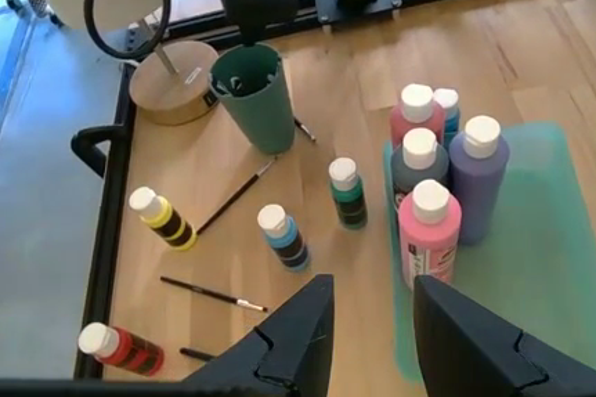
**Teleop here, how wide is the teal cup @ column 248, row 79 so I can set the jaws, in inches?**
Roughly 2.8 in.

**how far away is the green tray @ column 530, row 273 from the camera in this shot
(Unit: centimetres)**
45.6 cm.

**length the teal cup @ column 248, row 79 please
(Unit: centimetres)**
I'd put the teal cup @ column 248, row 79 at 12.5 cm.

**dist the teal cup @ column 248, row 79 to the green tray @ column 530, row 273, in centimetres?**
About 38.1 cm.

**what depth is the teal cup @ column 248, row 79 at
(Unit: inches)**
Approximately 20.9 in.

